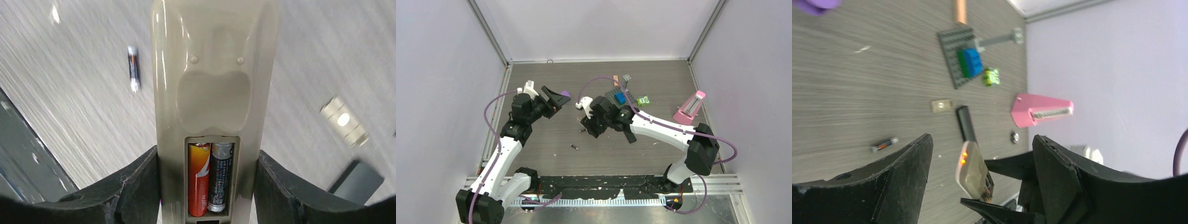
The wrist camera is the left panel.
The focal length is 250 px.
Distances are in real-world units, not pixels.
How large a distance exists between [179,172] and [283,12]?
22.2 cm

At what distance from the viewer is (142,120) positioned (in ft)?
0.945

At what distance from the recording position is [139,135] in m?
0.290

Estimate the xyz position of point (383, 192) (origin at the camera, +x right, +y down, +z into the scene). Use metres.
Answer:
(0.217, 0.093, 0.277)

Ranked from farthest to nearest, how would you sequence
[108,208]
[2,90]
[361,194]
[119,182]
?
1. [2,90]
2. [361,194]
3. [119,182]
4. [108,208]

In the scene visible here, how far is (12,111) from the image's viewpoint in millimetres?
296

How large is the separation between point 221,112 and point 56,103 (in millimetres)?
253

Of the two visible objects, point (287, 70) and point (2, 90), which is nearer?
point (287, 70)

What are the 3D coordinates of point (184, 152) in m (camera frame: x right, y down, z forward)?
(-0.006, 0.018, 0.110)

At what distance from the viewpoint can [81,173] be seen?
0.301 m

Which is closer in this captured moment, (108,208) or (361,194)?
(108,208)

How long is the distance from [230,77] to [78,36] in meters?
0.242

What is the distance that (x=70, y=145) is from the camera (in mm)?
297

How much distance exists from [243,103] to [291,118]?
194 mm

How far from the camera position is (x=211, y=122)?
0.343 feet

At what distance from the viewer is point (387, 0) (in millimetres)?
255

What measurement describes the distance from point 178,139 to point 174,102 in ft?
0.053

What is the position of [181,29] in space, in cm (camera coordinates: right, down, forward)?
(-0.5, -2.9, 9.2)

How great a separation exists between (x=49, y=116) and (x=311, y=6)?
1.021ft

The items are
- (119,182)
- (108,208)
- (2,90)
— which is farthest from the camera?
(2,90)

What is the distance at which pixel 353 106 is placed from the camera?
0.884 ft

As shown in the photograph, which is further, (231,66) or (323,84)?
(323,84)

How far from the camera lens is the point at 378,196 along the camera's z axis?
0.278 m
